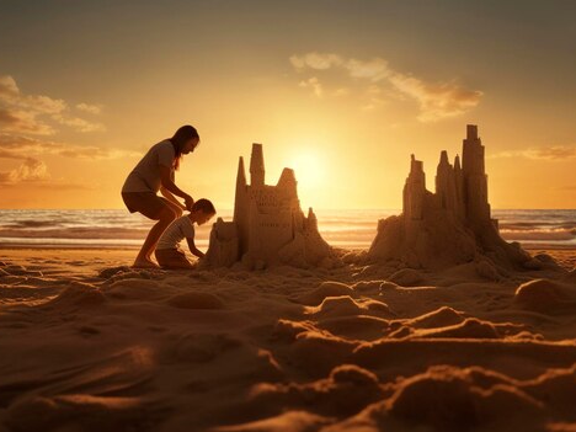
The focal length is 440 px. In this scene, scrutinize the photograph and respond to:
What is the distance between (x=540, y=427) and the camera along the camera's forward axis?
1447 mm

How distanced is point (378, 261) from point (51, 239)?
14.5 metres

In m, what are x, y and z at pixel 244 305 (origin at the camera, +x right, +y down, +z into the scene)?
(-0.32, 0.65, 3.17)

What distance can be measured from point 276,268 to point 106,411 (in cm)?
412

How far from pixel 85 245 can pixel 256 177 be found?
366 inches

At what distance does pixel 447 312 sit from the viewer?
2.66 metres

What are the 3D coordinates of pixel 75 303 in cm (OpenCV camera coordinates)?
(-152, 63, 308)

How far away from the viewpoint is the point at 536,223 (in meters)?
30.7

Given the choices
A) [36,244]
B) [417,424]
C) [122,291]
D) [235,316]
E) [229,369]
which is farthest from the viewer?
[36,244]

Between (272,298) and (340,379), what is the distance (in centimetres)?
189

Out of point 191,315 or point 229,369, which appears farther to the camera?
point 191,315

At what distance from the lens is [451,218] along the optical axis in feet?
19.0

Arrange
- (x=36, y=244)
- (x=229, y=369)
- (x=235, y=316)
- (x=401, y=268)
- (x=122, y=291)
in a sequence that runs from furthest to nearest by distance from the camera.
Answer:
(x=36, y=244) > (x=401, y=268) > (x=122, y=291) > (x=235, y=316) > (x=229, y=369)

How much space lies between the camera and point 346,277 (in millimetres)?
5292

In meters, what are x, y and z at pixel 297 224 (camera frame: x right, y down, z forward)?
(0.13, 0.13, 6.32)

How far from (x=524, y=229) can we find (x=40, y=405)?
89.2ft

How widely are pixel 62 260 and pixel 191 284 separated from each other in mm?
5354

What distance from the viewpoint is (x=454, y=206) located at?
601 centimetres

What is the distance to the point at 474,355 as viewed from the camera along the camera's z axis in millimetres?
2043

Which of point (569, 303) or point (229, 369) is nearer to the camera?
point (229, 369)

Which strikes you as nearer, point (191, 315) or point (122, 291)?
point (191, 315)

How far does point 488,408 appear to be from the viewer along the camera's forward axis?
5.08ft

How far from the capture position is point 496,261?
575cm
